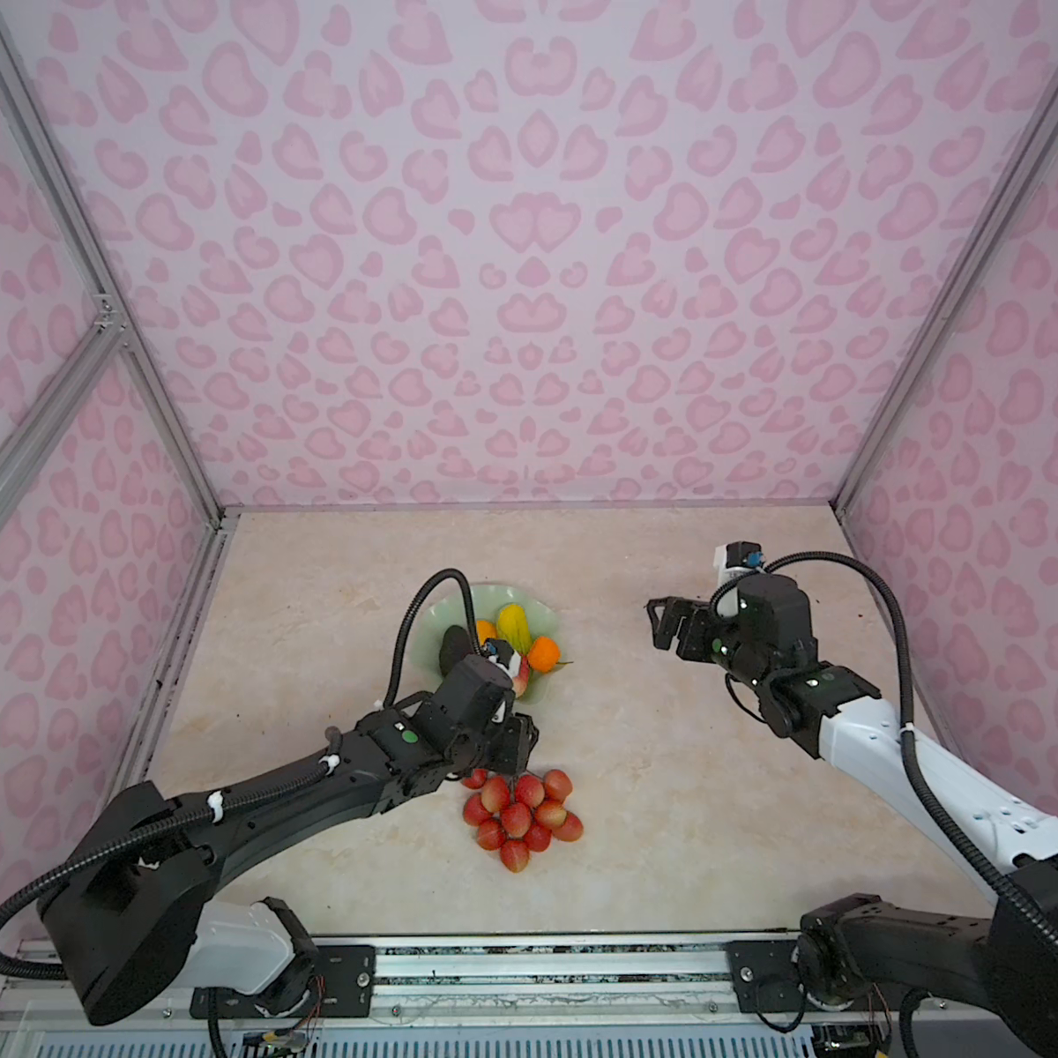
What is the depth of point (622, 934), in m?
0.785
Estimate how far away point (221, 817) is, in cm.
46.4
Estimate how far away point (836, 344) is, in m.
1.022
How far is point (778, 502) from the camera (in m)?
1.256
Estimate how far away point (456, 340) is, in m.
1.021
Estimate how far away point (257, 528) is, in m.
1.209
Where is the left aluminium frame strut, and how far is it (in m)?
(102, 333), 0.909 m
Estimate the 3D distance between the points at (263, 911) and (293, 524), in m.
0.729
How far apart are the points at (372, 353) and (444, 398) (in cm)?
13.6
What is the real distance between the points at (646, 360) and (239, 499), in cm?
78.8
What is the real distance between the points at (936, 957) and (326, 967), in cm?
60.7
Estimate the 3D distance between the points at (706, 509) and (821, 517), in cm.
21.0
